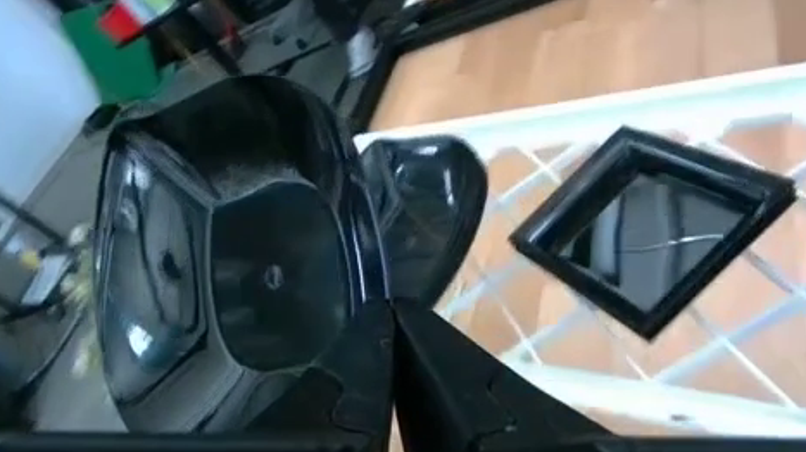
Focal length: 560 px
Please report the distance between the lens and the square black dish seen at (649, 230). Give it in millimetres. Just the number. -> 189
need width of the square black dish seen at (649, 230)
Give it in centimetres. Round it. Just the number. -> 6
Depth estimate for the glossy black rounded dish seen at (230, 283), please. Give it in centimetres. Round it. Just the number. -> 15
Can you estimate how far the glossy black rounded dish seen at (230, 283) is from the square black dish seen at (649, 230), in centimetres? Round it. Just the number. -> 14
